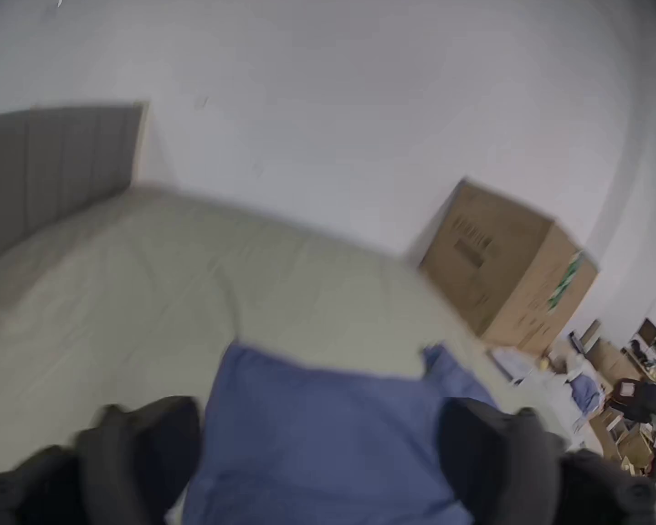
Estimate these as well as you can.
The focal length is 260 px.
dist point [463, 121] to point [310, 216]? Measure in metres.
Approximately 0.874 metres.
I want to know how far point [319, 463] is from the camera. Measure in metres.
0.280 metres.
Say which is more distant from the camera: point [318, 269] or point [310, 216].
It's point [310, 216].
Depth check: is point [136, 143] in front of point [285, 345] from the camera's point of view?
no
